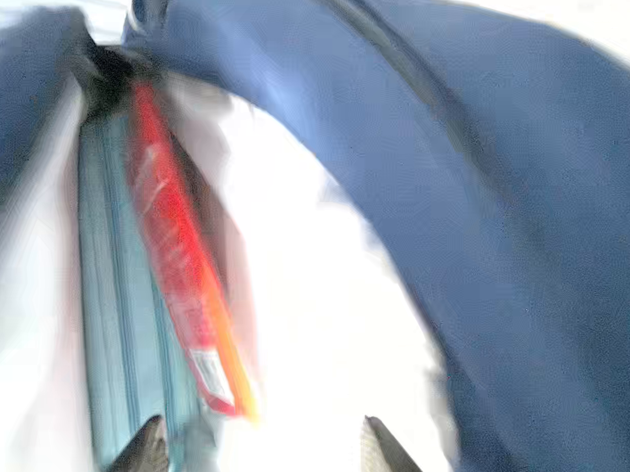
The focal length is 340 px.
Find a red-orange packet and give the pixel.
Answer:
(180, 258)

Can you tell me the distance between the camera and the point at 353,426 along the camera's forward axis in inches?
6.11

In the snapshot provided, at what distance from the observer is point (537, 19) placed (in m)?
0.125

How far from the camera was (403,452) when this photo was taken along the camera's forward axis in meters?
0.080

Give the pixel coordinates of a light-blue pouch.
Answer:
[116,285]

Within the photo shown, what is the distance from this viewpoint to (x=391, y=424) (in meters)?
0.146

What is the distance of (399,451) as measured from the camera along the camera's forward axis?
79mm

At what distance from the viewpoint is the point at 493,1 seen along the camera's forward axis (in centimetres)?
13.4
